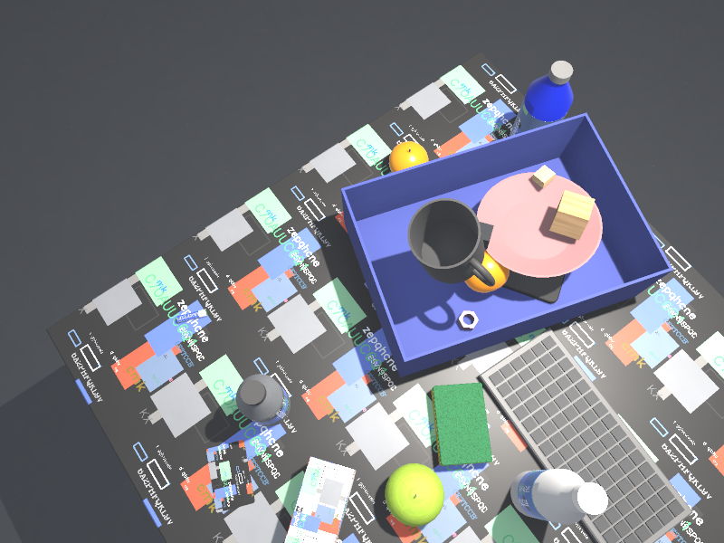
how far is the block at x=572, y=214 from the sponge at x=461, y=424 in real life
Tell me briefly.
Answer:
Best guess: 0.325 metres.
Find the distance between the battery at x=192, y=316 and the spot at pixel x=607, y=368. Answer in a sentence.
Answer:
The distance is about 0.618 metres.
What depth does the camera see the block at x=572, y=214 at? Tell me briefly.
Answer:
0.803 metres or so.
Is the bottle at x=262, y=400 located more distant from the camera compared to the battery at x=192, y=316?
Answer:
no
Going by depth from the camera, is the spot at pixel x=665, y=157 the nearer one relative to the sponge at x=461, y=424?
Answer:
no
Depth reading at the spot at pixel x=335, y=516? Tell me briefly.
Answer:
Around 0.733 metres.
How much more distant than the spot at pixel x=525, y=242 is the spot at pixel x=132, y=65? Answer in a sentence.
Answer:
The spot at pixel x=132, y=65 is farther by 1.074 metres.
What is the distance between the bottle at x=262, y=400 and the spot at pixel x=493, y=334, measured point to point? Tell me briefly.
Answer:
Close to 0.310 metres.
